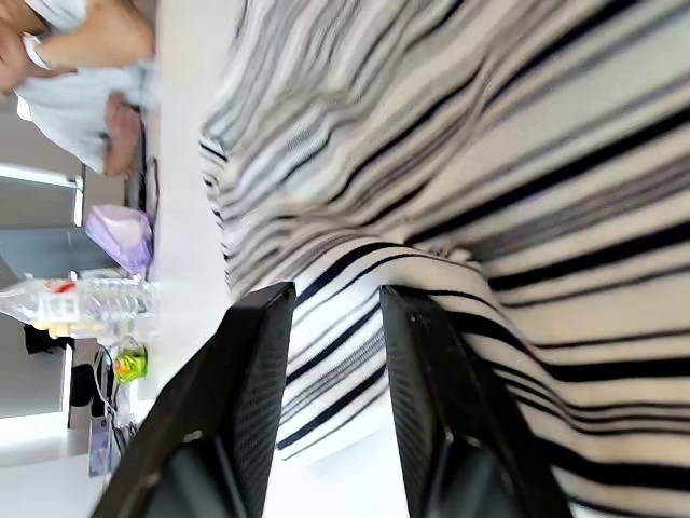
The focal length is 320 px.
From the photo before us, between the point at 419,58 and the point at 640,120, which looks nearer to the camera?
the point at 640,120

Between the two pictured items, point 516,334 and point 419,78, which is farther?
point 419,78

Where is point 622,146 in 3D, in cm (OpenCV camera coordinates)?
(6.3, -3.0, 7.4)

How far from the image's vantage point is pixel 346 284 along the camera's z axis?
109 mm

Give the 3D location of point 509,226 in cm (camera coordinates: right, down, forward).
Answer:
(4.4, -1.4, 8.9)

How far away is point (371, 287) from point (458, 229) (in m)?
0.03

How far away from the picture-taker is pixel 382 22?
0.427 feet

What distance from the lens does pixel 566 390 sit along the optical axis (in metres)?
0.08

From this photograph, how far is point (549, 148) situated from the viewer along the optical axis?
83 millimetres

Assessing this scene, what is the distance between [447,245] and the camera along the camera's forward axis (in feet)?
0.33

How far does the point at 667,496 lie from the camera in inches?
2.63

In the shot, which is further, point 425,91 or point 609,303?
point 425,91

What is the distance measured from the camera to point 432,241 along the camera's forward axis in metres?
0.10

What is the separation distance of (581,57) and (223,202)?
0.22 m

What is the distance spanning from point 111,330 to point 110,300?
63 millimetres

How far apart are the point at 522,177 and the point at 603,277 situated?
3.2 centimetres

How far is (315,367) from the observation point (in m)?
0.13

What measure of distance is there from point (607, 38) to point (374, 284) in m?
0.08

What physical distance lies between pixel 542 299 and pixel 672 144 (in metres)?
0.04

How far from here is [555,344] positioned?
8.0 cm

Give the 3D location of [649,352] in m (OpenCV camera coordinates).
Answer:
(0.066, 0.016, 0.071)
